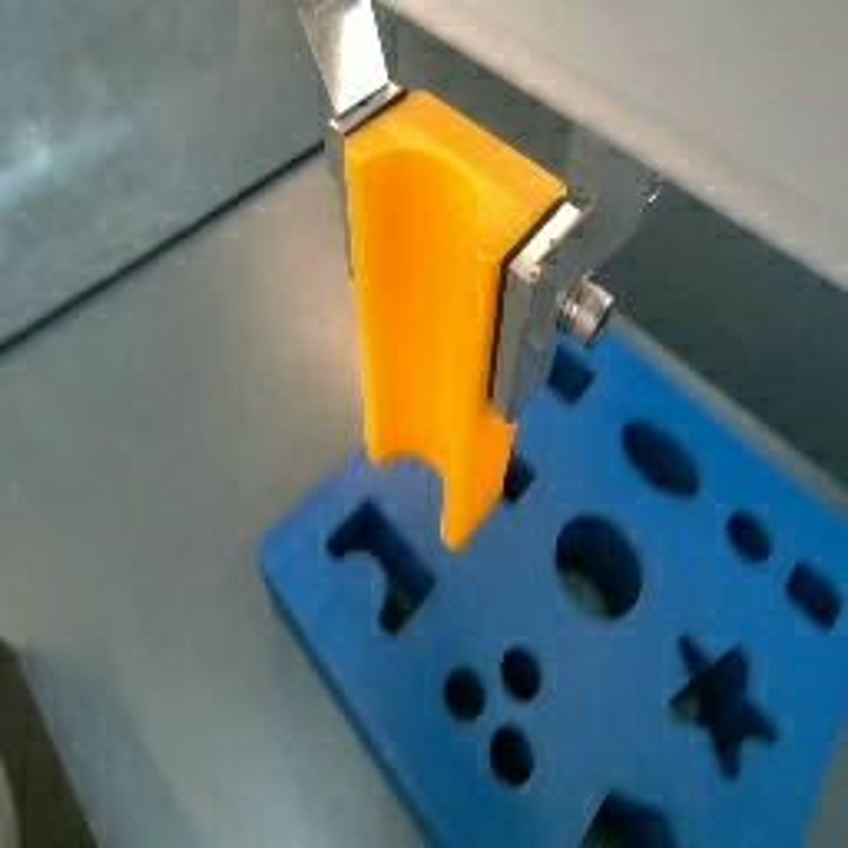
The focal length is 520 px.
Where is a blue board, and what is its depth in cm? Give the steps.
Location: (644, 644)
Opposite edges: (389, 772), (811, 497)
Span in the image = sqrt((811 - 389)^2 + (772 - 497)^2) = 504 px
Real span: about 24.5 cm
Depth = focal length * real span / span in the image = 520 * 24.5 / 504 = 25.3 cm
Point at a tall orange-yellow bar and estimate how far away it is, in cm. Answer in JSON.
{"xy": [438, 203], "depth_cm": 12.7}
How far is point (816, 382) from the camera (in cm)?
32.8
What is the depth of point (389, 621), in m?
0.278
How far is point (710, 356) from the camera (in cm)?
36.7
